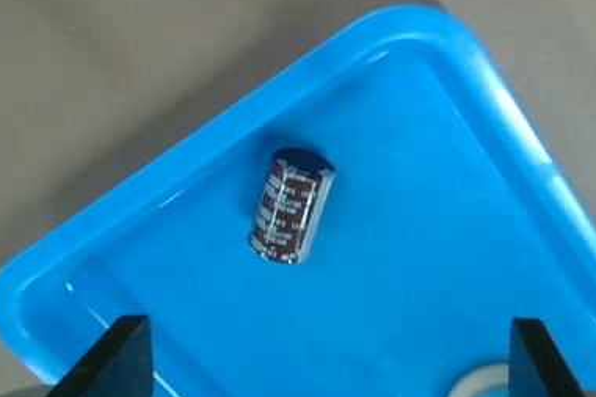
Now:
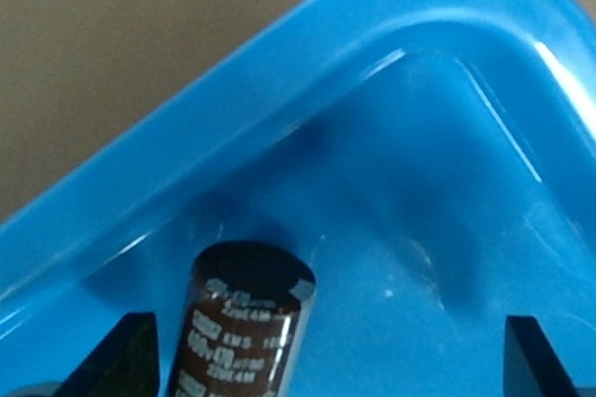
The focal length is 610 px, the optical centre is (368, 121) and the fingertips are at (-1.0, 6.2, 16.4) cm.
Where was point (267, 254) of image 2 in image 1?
[309, 155]
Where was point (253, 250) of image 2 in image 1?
[297, 151]
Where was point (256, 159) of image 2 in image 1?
[303, 108]
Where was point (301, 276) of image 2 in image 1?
[326, 167]
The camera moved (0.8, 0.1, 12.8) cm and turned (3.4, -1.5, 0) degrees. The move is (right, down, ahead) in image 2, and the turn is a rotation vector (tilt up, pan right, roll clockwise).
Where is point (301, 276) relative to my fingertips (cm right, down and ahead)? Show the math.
Same point in image 1: (326, 167)
Lens distortion: small
Without the rotation = (326, 167) rotated by (-3.4, 1.5, 0) degrees = (342, 204)
Parallax in y = 204 - 276 = -72 px
Pixels from centre = 204 - 121 = 83 px
Depth = (focal length * move down - pixels from centre * move ahead) / parallax = (610 * 0.1 - 83 * 12.8) / (-72) = (61 - 1062.4) / (-72) = -1001.4 / (-72) = 13.9 cm
Right of the camera = (x - centre x) * depth / focal length = (301 - 368) * 13.9 / 610 = -1.5 cm
Down from the camera = (y - centre y) * depth / focal length = (276 - 121) * 13.9 / 610 = 3.5 cm
Offset = (right, down, depth) - fingertips = (-1.5, 3.5, 13.9) - (-1.0, 6.2, 16.4) = (-0.5, -2.7, -2.5) cm
If I closed now, would that point be between the fingertips? no
